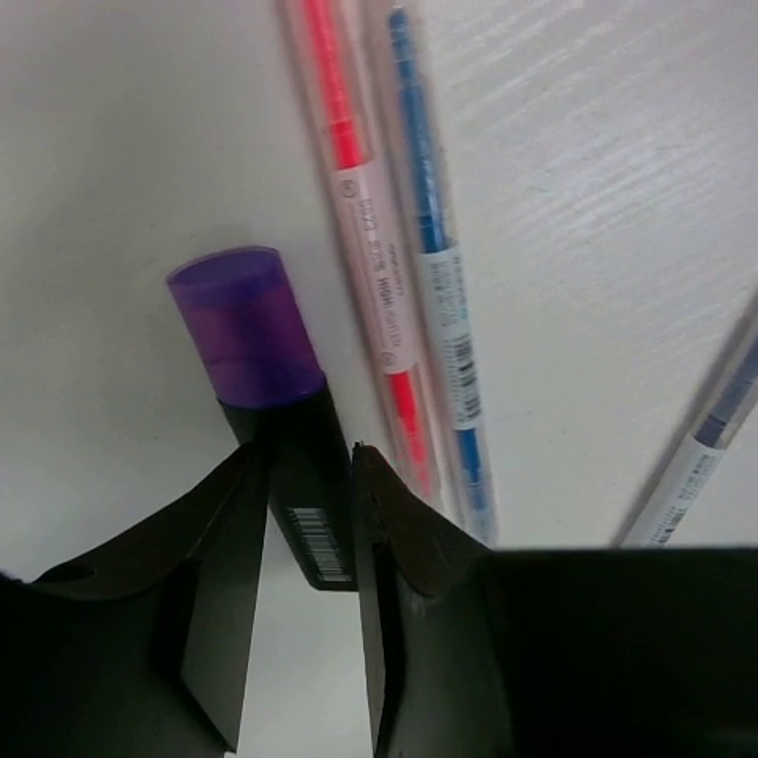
The blue pen located at <441, 272> lies roughly 2.1 inches from the fingertips.
The estimated depth of the purple-capped highlighter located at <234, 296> from the camera is 4.9 inches.
Relative to my fingers, the purple-capped highlighter is on my left.
